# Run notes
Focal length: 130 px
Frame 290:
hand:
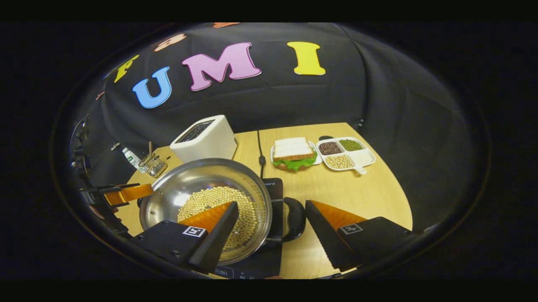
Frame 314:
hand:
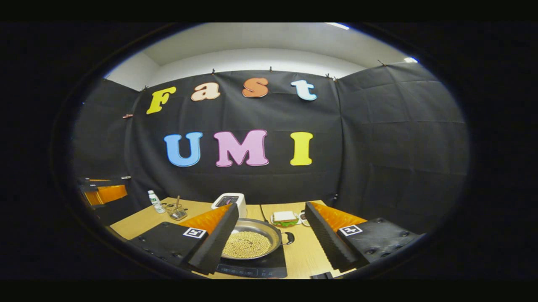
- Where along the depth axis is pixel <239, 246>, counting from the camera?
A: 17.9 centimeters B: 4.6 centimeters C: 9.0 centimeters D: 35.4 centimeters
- D
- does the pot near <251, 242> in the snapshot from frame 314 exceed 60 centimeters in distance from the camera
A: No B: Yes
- A
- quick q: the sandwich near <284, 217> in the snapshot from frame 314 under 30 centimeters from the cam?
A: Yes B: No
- B
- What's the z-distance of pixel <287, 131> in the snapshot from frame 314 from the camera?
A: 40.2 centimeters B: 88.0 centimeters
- B
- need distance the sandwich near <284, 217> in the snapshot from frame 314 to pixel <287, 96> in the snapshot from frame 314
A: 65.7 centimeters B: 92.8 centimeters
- B
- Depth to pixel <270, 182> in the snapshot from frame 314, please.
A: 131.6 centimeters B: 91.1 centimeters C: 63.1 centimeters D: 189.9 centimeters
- B
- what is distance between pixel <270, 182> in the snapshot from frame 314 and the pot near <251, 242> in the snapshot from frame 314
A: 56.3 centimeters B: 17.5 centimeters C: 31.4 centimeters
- A
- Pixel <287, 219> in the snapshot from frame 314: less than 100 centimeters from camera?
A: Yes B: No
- A
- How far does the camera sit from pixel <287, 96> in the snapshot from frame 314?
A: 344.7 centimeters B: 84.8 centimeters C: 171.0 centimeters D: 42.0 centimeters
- B
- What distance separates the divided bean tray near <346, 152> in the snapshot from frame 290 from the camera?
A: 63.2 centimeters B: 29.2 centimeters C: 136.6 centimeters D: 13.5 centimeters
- B
